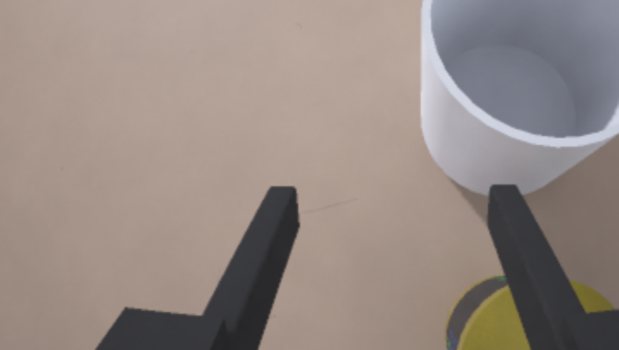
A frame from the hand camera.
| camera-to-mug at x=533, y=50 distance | 25.6 cm |
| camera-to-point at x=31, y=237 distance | 31.0 cm |
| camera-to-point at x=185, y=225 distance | 28.8 cm |
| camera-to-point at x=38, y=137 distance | 32.3 cm |
